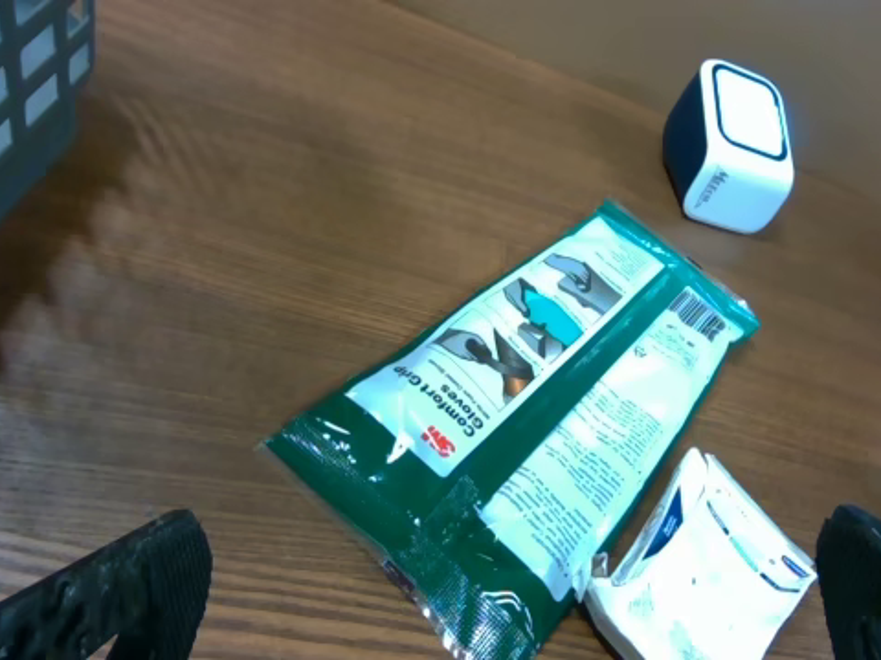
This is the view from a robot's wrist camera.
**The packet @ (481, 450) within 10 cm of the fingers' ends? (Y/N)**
N

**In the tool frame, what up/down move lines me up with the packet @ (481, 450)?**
down: 9.6 cm

